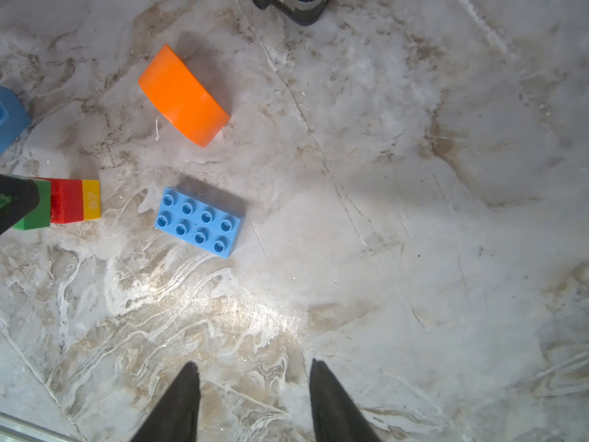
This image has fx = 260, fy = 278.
open gripper how much for the orange half-round? 1.2 inches.
At what distance from the camera does the orange half-round appear? 6.7 inches.
